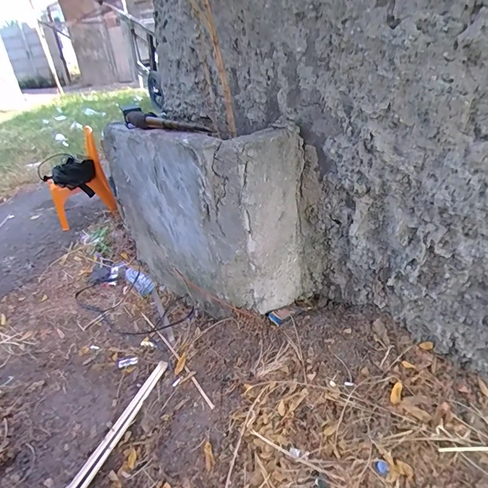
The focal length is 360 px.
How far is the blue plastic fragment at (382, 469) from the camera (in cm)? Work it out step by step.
Endpoints: (382, 459), (382, 476)
Physical span ≈ 3.5 cm
Span in the image = 476 − 459 = 17 px
Distance = focal length × physical span ÷ span in the image = 360 × 3.5 ÷ 17 = 74.1 cm
